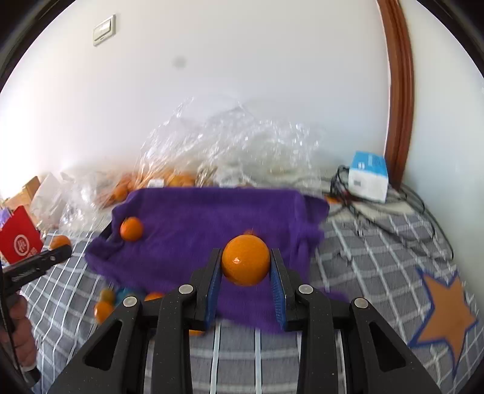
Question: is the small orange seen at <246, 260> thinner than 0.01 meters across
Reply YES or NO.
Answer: NO.

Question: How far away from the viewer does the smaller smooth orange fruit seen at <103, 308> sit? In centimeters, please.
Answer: That's 15.4 centimeters.

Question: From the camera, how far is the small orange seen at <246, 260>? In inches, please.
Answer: About 4.0 inches.

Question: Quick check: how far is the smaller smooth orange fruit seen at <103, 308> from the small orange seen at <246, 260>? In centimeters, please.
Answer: ~20.8 centimeters

